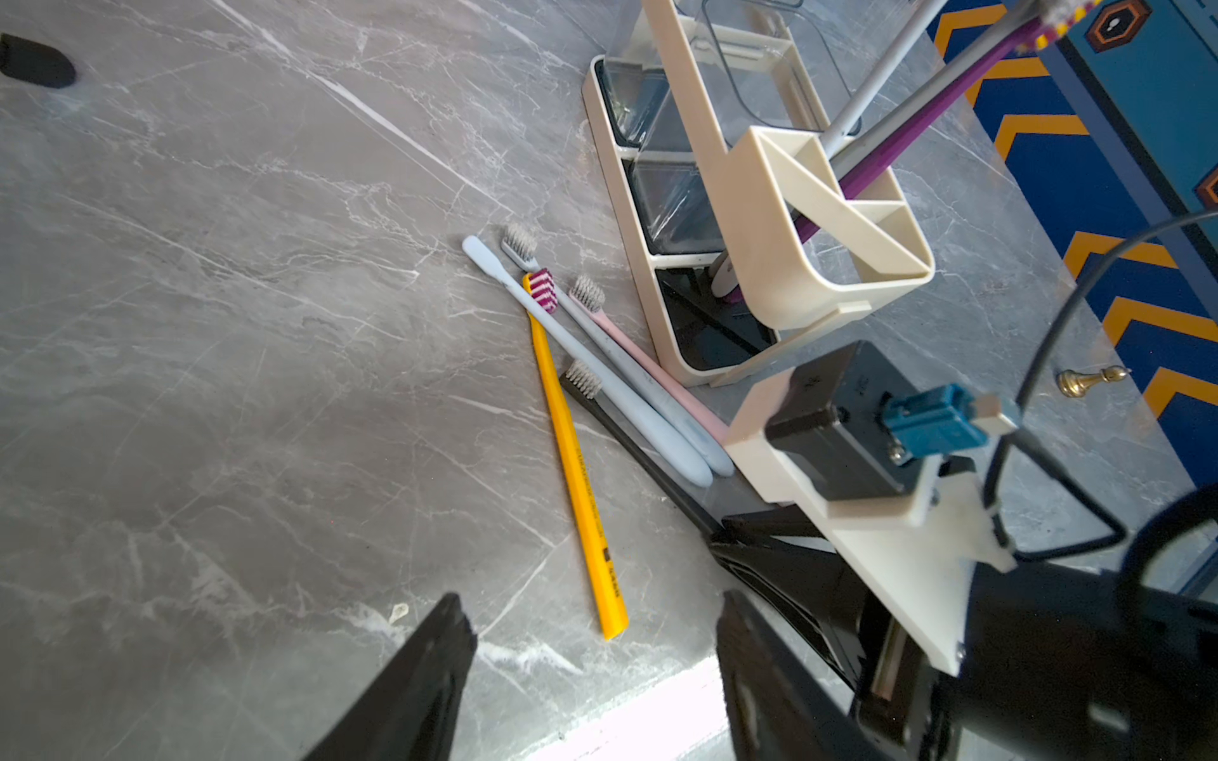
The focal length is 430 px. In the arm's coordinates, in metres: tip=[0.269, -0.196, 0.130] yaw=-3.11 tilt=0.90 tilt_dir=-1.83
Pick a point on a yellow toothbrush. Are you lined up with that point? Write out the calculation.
Yellow toothbrush: pixel (573, 461)
Going straight down, the gripper lands at: (510, 582)
Error right in the picture ≈ 0.027 m
Error up in the picture ≈ 0.052 m
Picture right, in the arm's axes = (cos(yaw), sin(yaw)) = (cos(-3.11), sin(-3.11)) = (-1.000, -0.032)
Picture up, in the arm's axes = (-sin(yaw), cos(yaw)) = (0.032, -1.000)
Move = error right × picture right + error up × picture up = 0.027 × (-1.000, -0.032) + 0.052 × (0.032, -1.000) = (-0.025, -0.053) m
New position = tip + move = (0.269, -0.196) + (-0.025, -0.053) = (0.244, -0.249) m
Distance to move = √((-0.025)² + (-0.053)²) = 0.059 m
Lined up (within 0.02 m)? 0.059 ≥ 0.02, so no
